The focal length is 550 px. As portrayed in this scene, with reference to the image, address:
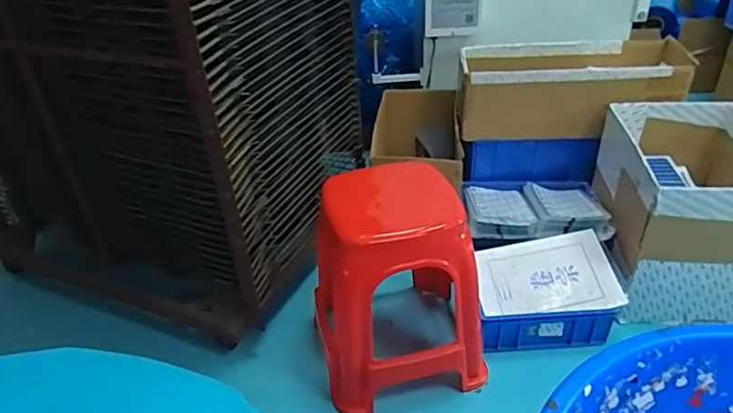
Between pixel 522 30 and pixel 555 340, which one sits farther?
pixel 522 30

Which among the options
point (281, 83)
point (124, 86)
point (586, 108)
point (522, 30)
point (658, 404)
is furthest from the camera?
point (522, 30)

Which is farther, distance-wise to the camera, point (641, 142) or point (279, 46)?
point (641, 142)

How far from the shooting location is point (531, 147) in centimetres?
158.9

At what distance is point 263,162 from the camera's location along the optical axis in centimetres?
125.1

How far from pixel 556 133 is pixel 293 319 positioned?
0.89m

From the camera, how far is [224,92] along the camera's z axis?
3.505 feet

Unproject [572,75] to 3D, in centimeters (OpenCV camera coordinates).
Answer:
(53.4, -33.8, 144.6)

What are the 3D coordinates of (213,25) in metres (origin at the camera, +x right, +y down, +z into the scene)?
(-0.272, -0.322, 0.987)

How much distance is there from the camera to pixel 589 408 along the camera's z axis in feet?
2.08

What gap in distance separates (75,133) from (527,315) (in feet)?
3.74

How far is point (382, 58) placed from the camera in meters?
2.12

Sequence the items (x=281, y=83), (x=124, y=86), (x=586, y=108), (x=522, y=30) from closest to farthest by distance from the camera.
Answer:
(x=124, y=86), (x=281, y=83), (x=586, y=108), (x=522, y=30)

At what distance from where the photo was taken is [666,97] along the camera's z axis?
145.3 centimetres

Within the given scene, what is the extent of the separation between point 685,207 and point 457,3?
0.81m

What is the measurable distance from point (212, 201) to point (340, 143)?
0.47 metres

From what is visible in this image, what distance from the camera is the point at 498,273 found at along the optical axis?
1408 mm

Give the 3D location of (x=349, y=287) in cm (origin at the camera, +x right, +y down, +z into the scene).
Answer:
(-3.3, 15.9, 107.5)

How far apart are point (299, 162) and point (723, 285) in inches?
41.38

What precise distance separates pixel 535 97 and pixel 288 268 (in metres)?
0.80

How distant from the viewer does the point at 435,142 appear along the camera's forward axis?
1.81m

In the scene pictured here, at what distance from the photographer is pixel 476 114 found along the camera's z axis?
1.53 m

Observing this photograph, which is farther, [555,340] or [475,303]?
[555,340]
